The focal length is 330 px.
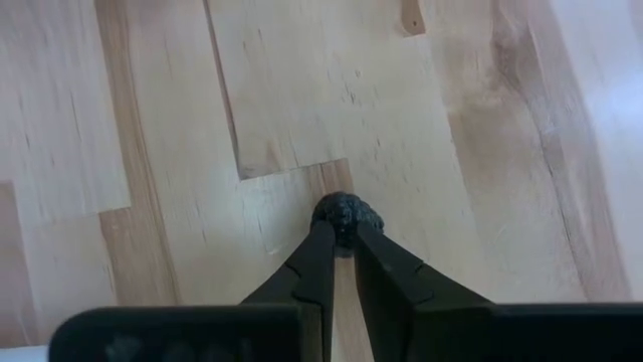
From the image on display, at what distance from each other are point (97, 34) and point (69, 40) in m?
0.01

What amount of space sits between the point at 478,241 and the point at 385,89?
7.2cm

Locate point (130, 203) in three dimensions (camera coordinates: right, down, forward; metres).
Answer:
(-0.075, 0.009, 0.128)

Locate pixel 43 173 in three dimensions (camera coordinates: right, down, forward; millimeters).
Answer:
(-110, -3, 128)

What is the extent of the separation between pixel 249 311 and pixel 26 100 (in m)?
0.15

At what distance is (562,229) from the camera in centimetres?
13.2

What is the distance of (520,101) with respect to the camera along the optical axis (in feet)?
0.44

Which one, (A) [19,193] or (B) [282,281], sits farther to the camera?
(A) [19,193]

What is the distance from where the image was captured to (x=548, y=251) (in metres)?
0.13

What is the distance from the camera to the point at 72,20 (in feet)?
0.43

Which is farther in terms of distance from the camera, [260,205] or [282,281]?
[260,205]

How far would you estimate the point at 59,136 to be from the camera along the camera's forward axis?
12.9cm

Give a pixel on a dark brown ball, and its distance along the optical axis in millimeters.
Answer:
(346, 215), 113 millimeters

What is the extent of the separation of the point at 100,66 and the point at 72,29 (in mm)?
20

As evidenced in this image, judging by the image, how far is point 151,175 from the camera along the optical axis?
0.423ft

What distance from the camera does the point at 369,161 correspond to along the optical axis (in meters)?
0.13

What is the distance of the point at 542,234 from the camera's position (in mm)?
132

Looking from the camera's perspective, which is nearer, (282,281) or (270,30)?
(282,281)
